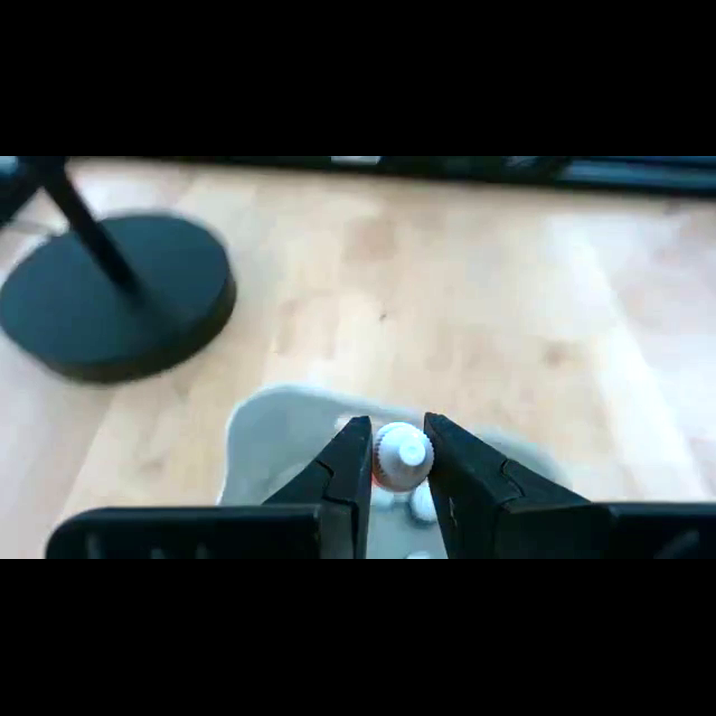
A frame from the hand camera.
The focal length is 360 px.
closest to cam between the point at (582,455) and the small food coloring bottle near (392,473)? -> small food coloring bottle near (392,473)
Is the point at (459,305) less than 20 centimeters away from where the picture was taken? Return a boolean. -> False
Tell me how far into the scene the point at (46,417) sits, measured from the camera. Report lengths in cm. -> 22.2
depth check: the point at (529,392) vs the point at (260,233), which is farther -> point at (260,233)
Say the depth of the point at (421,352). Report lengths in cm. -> 26.1
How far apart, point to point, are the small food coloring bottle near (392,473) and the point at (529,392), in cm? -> 19.1
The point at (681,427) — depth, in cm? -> 23.6
